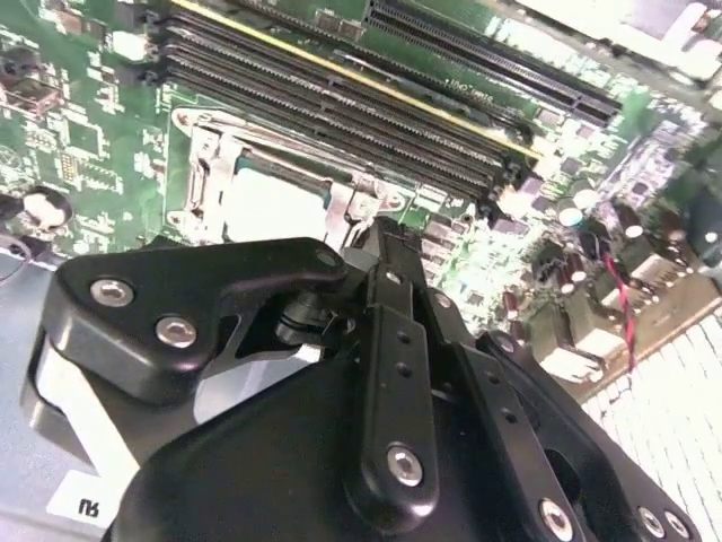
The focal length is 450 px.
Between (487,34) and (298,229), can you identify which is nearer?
(487,34)

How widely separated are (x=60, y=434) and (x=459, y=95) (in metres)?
0.151

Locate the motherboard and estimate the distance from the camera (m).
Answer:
[103, 113], 0.189 m

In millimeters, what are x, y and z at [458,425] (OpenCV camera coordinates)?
(19, 30, 85)

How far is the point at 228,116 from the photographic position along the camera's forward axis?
0.179 metres

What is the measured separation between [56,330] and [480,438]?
0.071 meters

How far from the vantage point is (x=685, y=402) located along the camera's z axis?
0.158 meters

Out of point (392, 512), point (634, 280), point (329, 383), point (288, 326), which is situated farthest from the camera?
point (634, 280)

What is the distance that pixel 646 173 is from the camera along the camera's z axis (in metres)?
0.168

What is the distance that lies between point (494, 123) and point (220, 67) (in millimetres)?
102

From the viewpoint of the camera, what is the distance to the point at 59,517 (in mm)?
180

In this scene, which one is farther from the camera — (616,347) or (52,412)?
(616,347)

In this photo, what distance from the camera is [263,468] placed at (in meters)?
0.060

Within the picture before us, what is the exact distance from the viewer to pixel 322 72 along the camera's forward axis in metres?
0.160

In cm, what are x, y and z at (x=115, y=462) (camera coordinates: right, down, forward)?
(-3.4, 2.7, 6.3)

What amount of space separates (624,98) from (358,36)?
0.307ft

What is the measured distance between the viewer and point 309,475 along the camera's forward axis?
2.43 inches

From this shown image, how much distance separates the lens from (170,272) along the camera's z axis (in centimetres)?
8.0
